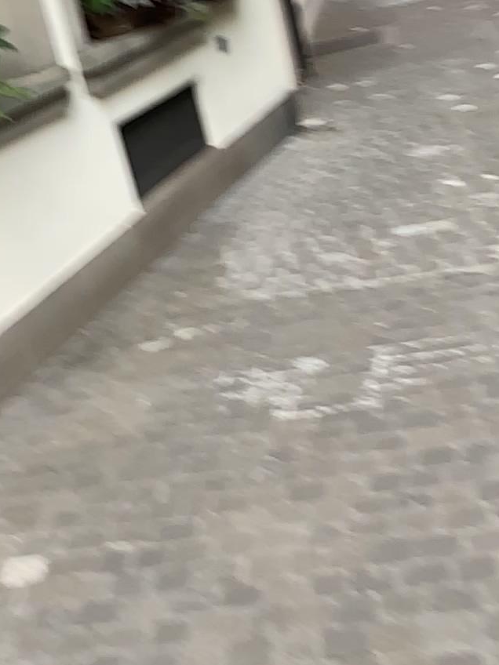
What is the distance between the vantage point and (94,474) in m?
3.37

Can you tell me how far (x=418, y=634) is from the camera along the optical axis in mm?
2424

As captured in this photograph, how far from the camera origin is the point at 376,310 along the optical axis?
4.20 metres

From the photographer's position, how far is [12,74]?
14.8ft

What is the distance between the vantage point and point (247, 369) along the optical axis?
3888 millimetres

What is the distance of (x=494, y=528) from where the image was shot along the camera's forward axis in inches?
108

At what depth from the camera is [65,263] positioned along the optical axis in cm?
455

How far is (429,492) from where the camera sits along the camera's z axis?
294 centimetres

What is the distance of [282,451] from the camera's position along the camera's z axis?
3292mm
